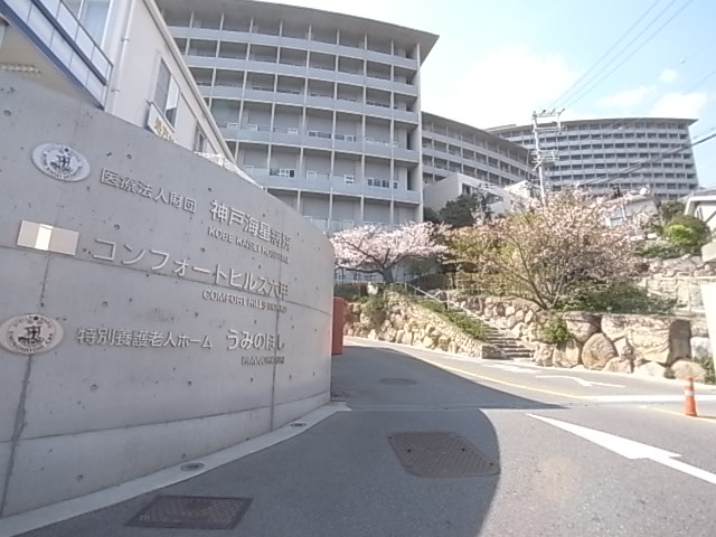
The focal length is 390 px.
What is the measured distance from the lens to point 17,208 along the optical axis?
2.96 m

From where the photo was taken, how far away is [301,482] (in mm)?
3547

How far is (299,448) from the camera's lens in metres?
4.53

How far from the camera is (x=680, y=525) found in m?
2.74

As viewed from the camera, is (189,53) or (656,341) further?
(189,53)

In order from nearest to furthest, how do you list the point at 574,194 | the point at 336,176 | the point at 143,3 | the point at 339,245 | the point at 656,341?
the point at 143,3 < the point at 656,341 < the point at 574,194 < the point at 339,245 < the point at 336,176

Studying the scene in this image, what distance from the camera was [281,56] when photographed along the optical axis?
36.0 m

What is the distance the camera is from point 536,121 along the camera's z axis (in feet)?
96.2

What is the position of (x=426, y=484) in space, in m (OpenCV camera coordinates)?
(0.61, 1.93, 3.48)

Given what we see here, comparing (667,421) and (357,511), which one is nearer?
(357,511)

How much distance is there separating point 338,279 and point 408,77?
75.9ft

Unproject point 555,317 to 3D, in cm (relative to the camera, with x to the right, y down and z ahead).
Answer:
(710, 175, 1402)

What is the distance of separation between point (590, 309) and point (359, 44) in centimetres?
3429

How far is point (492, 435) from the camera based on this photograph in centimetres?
501

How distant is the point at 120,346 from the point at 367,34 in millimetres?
41545

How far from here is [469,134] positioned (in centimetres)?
5278

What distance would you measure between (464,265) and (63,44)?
1932cm

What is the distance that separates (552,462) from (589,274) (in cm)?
1317

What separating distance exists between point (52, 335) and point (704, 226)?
1216 inches

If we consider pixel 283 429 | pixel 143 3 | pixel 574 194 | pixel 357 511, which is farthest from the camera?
pixel 574 194

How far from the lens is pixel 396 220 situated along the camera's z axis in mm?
33031

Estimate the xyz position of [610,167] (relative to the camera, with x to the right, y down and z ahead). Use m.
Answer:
(37.90, -15.21, 58.62)

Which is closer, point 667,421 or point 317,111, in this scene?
point 667,421
